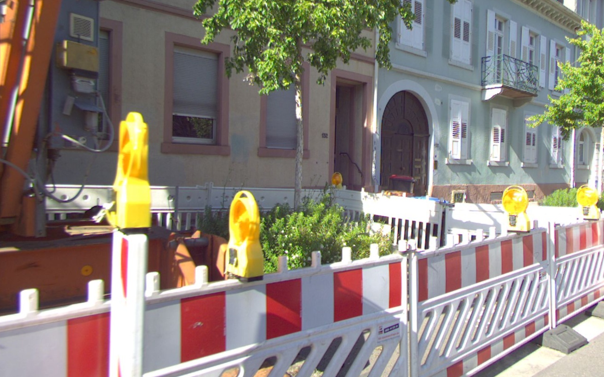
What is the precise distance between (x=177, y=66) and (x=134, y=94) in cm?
113

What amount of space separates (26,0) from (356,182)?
10.9 meters

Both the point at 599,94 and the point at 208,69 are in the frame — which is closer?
the point at 208,69

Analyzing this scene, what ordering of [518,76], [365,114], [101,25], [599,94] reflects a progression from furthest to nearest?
[518,76], [599,94], [365,114], [101,25]

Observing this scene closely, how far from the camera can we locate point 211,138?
33.3 ft

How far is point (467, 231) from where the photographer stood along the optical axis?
6408mm

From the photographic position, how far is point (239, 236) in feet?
20.0

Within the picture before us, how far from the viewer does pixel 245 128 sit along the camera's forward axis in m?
10.4

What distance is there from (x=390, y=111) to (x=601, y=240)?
29.7ft

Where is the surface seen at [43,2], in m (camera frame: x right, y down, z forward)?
(-1.48, -1.03, 2.72)

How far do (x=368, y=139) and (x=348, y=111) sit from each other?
3.53ft

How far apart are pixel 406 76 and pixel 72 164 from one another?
9.41m

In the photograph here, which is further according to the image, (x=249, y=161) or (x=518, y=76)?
(x=518, y=76)

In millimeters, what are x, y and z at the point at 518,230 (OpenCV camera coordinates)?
(2984, 555, 6065)

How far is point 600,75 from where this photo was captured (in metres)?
13.4

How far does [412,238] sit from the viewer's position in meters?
7.25

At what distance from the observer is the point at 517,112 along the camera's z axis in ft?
58.6

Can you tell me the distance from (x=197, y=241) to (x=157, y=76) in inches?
166

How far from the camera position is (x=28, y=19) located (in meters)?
2.77

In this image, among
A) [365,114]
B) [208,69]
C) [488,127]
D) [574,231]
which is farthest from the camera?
[488,127]

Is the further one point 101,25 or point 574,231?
point 574,231

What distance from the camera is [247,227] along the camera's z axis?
6.13 meters

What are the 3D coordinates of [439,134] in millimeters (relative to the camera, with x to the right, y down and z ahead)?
(4593, -1714, 14788)
